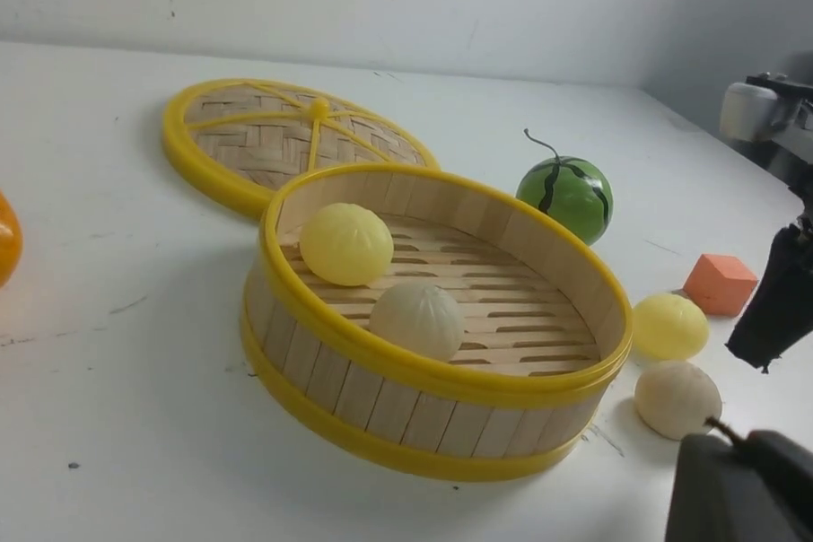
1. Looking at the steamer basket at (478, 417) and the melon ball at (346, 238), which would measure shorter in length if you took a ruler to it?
the melon ball
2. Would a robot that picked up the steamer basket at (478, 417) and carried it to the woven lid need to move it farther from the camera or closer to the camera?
farther
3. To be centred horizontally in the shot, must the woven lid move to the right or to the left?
right
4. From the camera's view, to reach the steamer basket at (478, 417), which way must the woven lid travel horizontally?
right
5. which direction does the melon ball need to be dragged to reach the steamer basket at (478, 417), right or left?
right
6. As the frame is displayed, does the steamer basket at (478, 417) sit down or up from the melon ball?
down
